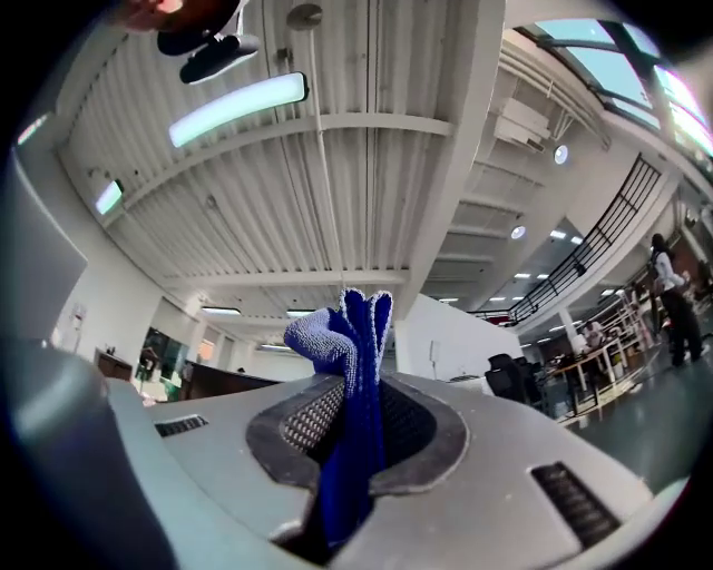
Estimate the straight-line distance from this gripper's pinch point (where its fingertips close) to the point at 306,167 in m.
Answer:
1.800

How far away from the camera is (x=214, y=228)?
5.965 feet

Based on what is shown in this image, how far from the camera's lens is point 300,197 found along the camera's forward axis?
1614mm

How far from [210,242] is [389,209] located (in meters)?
2.623

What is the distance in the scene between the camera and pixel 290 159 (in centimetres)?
127.4

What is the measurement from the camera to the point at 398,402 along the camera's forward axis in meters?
0.077

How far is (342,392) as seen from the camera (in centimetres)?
8.5

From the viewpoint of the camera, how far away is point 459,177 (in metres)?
1.155

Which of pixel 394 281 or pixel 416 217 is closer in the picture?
pixel 416 217

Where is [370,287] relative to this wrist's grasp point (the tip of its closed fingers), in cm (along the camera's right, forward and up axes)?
(16.2, 290.1, 5.4)

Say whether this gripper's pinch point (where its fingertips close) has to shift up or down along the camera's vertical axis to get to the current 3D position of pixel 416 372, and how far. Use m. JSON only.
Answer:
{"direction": "down", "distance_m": 1.699}

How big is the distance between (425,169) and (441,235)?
70.2 cm

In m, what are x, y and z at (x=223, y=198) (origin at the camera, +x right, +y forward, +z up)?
(-1.612, 1.497, 1.041)

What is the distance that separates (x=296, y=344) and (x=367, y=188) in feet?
5.902

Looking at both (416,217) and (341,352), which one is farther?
(416,217)

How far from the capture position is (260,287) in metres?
3.014

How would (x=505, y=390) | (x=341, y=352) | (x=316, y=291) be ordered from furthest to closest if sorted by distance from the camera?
1. (x=316, y=291)
2. (x=505, y=390)
3. (x=341, y=352)

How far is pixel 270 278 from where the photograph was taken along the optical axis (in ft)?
8.453

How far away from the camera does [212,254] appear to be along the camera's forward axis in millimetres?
2200

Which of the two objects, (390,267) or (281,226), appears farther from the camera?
(390,267)

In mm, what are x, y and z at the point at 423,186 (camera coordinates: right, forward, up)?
(635, 1514, 1040)

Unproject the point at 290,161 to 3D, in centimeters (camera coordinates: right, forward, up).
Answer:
(-67.0, 129.1, 118.2)

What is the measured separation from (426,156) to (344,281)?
1905 millimetres

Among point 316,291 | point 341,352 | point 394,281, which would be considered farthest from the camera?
point 316,291

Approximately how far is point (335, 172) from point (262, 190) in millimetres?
827

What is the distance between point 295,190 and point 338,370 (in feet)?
6.307

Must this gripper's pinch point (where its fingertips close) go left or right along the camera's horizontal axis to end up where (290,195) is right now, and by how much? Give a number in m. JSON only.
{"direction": "left", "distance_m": 0.756}
